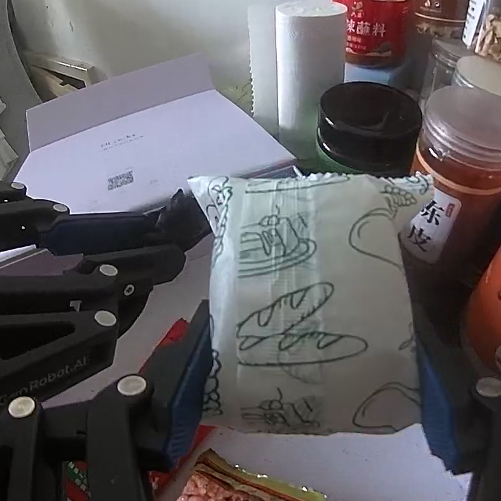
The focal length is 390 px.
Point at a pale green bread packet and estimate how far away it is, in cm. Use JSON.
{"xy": [312, 307], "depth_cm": 9.3}
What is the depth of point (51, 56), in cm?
75.2
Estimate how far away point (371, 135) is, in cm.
24.2
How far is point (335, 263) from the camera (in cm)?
9.9
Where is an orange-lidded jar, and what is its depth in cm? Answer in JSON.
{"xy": [463, 179], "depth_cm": 19.3}
